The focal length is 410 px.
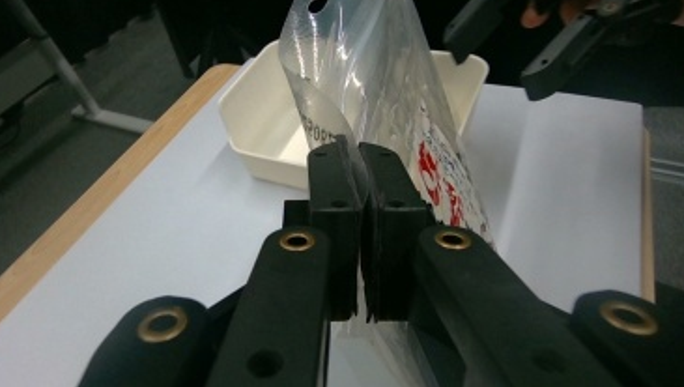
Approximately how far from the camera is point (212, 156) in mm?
483

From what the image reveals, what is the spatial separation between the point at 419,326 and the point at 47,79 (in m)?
1.93

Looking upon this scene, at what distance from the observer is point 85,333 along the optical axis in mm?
347

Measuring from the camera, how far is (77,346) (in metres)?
0.34

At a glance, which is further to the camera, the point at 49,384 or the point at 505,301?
the point at 49,384

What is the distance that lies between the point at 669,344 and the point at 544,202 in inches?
14.01

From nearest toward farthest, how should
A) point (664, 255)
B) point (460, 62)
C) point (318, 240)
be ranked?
1. point (318, 240)
2. point (460, 62)
3. point (664, 255)

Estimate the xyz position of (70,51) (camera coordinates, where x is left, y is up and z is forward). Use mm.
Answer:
(1367, 714, 1969)

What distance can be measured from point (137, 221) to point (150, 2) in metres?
2.38

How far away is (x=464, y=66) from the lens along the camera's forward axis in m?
0.39

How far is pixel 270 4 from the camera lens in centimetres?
132.7

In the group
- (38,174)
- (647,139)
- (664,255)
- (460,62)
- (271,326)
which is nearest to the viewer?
(271,326)

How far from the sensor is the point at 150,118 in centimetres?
167.2

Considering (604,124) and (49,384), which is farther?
(604,124)

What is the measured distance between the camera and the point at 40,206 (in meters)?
1.42

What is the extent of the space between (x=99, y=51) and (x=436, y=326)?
258.6cm

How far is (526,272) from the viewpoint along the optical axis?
1.114ft

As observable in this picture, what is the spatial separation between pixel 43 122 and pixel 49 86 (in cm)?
31.8

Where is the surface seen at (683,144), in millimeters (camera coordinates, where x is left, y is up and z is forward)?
(-1011, 144, 1244)

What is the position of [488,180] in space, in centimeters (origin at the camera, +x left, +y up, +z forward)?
(-14.4, 1.3, 40.7)

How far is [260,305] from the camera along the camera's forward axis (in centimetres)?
6.1

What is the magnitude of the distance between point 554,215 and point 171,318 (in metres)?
0.38

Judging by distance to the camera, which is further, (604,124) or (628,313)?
(604,124)
